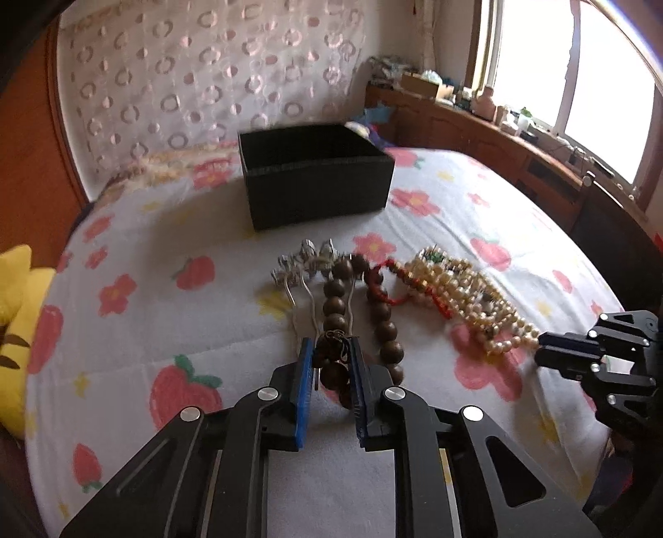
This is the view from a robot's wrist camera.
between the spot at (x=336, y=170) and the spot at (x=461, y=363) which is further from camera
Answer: the spot at (x=336, y=170)
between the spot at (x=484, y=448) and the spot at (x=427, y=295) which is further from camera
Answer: the spot at (x=427, y=295)
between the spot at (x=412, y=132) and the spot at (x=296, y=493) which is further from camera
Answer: the spot at (x=412, y=132)
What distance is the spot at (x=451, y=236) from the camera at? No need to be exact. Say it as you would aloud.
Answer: twenty-two centimetres
